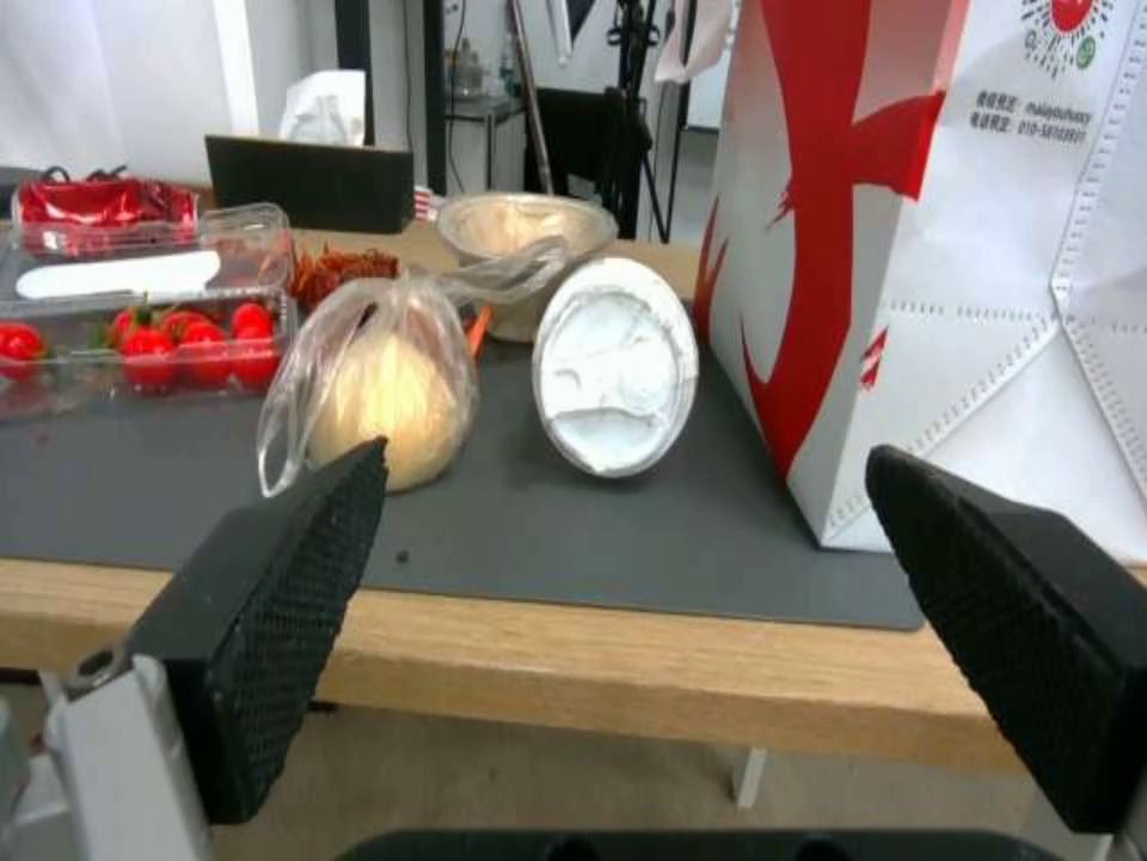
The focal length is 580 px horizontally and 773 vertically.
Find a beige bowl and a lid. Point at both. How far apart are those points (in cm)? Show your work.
Beige bowl: at (488, 225), depth ≈ 54.3 cm
Lid: at (615, 350), depth ≈ 29.8 cm
Offset in the image plane ≈ 15.4 cm
Depth offset = 54.3 - 29.8 = 24.5 cm
Total distance = √(offset in the image plane² + depth offset²) = √(15.4² + 24.5²) = 28.9 cm
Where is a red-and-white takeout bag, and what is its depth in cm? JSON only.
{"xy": [921, 279], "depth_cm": 24.6}
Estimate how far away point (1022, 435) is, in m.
0.278
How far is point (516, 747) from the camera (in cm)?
113.6
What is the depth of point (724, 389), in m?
0.432
